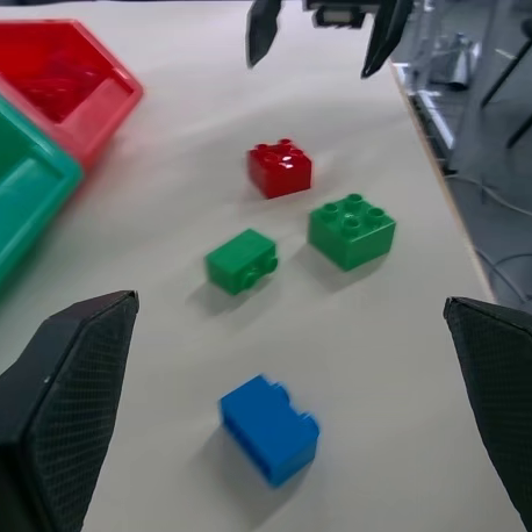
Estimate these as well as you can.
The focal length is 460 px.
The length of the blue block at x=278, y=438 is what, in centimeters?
About 3.4 centimeters.
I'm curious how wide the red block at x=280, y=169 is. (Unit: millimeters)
About 37 millimeters.
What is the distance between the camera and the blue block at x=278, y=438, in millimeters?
About 150 millimeters.
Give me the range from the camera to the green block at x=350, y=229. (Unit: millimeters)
About 220 millimeters.
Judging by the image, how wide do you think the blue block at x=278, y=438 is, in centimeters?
About 2.1 centimeters.
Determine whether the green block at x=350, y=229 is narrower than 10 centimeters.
Yep.
